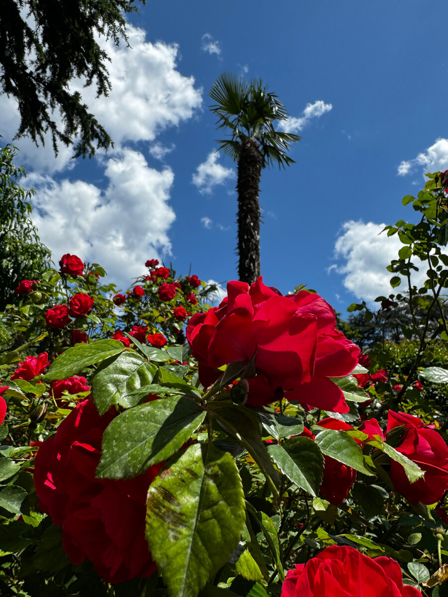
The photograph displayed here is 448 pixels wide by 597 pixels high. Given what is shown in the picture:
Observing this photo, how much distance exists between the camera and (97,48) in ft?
23.0

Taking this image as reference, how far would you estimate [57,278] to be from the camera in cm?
284

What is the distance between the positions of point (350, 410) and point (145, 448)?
1.84 feet

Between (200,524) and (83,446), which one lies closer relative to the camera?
(200,524)

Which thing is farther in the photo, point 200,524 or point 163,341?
point 163,341

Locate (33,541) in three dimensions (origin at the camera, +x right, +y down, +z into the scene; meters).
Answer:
(-0.26, 0.33, 0.49)

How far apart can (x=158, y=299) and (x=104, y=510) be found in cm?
357

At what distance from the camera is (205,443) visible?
1.15 feet

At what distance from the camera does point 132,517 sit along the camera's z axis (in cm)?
33

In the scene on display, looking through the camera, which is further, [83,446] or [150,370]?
[150,370]

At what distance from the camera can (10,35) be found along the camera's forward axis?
22.0ft

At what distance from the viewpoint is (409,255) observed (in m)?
1.85

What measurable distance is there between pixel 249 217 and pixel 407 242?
4619 mm

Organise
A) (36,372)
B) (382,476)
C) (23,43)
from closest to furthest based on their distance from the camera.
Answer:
(382,476) → (36,372) → (23,43)

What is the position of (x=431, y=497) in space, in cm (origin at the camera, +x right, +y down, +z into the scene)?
(34, 33, 58)

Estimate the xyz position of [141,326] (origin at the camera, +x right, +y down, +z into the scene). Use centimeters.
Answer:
(-70, 23, 302)

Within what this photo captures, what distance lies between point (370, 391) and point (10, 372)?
1895mm

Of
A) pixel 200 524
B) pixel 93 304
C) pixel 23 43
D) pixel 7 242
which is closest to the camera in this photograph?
pixel 200 524

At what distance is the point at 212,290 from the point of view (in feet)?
20.2

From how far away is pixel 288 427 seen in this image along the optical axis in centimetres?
51

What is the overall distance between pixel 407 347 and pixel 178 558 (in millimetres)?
4930

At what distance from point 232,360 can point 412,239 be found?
175cm

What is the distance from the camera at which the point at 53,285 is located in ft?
9.37
